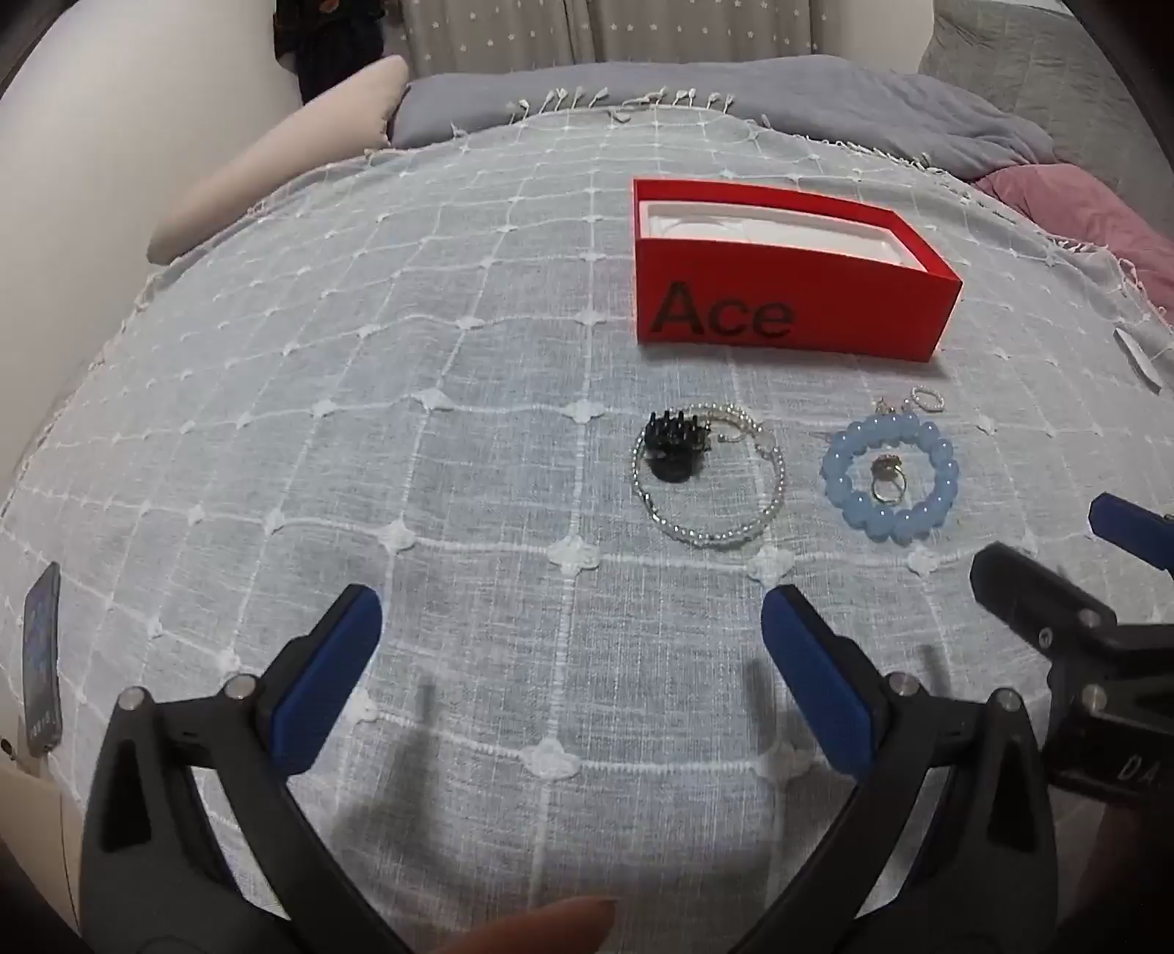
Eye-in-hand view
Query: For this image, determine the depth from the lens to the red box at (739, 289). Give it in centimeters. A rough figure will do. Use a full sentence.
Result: Seen from the camera, the red box at (739, 289) lies at a depth of 18 centimeters.
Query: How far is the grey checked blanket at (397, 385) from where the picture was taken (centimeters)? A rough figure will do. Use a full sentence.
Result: Seen from the camera, the grey checked blanket at (397, 385) lies at a depth of 23 centimeters.
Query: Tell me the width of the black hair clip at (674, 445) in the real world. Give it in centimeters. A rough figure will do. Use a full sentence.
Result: The black hair clip at (674, 445) is approximately 2 centimeters in width.
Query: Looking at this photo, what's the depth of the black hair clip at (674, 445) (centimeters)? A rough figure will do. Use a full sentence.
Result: The estimated depth of the black hair clip at (674, 445) from the camera is 16 centimeters.
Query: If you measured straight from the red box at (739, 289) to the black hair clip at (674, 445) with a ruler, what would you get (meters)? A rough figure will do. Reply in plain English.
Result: Straight-line distance, the red box at (739, 289) to the black hair clip at (674, 445): 0.09 meters.
